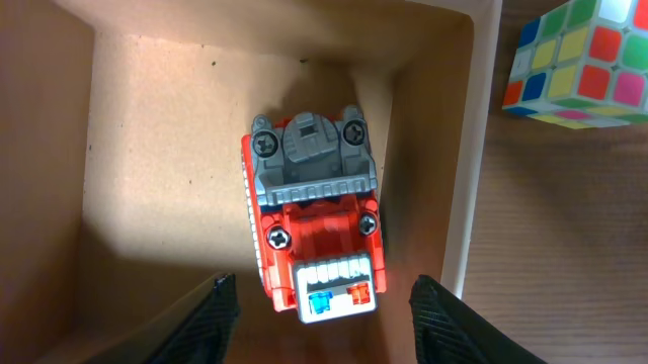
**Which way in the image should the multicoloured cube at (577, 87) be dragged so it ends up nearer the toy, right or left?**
Left

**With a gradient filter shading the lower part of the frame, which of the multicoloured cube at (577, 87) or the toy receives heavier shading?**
The toy

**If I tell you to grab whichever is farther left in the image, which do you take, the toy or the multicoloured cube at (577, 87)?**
The toy

